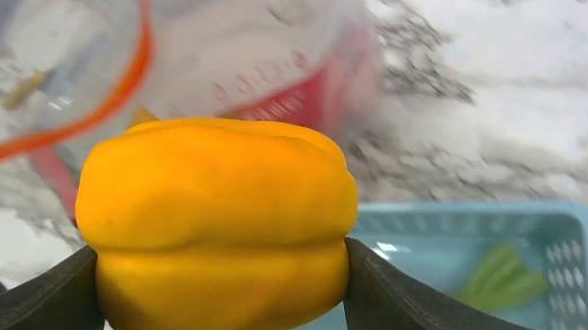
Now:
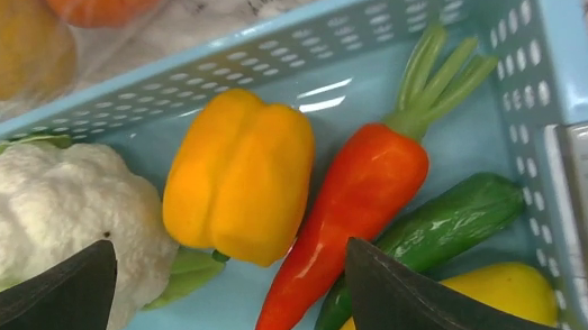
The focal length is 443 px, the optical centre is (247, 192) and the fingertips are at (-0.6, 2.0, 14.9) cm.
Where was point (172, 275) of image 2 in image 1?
out of view
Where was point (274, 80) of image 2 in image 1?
[364, 233]
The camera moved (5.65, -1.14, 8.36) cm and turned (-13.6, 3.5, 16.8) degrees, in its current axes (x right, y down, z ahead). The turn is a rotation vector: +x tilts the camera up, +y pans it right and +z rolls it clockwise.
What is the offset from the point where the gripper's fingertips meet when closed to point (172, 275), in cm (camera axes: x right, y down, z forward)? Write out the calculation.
Match in image 1: out of view, so can't triangulate
Estimated depth ≈ 27.6 cm
Right of the camera = (x - centre x) × depth / focal length = (172 - 247) × 27.6 / 443 = -4.7 cm
Down from the camera = (y - centre y) × depth / focal length = (275 - 192) × 27.6 / 443 = 5.2 cm
From the fingertips = (right, down, depth) - fingertips = (-4.7, 5.2, 27.6) - (-0.6, 2.0, 14.9) = (-4.1, 3.2, 12.7) cm
Between the fingers? no
